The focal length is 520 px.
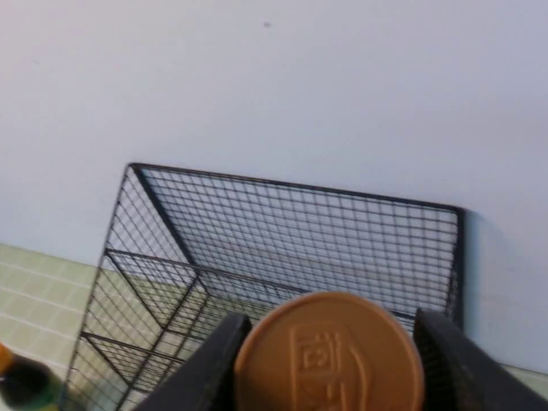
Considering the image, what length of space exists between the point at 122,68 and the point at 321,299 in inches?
17.01

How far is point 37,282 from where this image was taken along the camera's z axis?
880mm

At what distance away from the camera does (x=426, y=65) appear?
34.3 centimetres

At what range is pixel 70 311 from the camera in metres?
0.812

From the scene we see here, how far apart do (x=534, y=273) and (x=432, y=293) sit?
0.115 meters

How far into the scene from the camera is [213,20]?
39.2 centimetres

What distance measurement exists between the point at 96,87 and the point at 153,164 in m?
0.100

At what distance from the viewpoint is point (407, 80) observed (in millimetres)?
357

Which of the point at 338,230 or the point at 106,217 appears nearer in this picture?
the point at 338,230

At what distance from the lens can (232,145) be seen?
19.44 inches

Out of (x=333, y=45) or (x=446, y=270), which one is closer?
(x=333, y=45)

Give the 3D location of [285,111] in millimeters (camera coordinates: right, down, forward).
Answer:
(9, -78, 430)

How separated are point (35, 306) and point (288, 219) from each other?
1.648 feet

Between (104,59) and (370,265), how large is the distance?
32.8cm

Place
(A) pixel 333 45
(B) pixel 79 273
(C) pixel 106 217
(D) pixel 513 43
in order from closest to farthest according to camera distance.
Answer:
(D) pixel 513 43
(A) pixel 333 45
(C) pixel 106 217
(B) pixel 79 273

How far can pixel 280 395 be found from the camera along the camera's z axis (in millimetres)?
85

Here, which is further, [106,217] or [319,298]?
[106,217]

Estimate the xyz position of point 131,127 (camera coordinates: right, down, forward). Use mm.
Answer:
(-144, -79, 541)

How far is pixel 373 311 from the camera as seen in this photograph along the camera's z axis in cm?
8.9

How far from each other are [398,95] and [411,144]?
1.86 inches

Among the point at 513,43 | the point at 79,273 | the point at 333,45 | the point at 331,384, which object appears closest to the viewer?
the point at 331,384

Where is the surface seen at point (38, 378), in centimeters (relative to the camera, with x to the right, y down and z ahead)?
(-26.0, 19.2, 59.8)

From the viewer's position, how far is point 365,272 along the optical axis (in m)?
0.567
